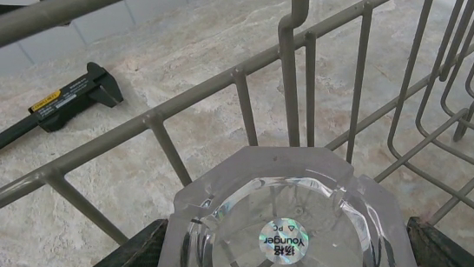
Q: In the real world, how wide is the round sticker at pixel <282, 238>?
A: about 0.6 inches
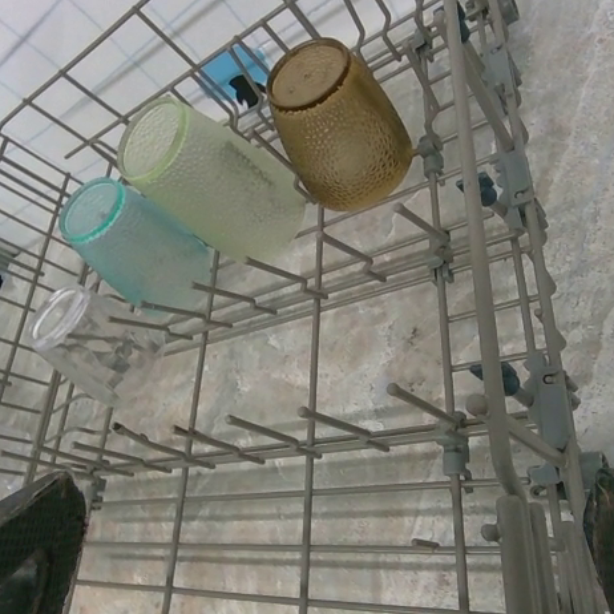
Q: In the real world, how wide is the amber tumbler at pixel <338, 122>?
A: about 2.5 inches
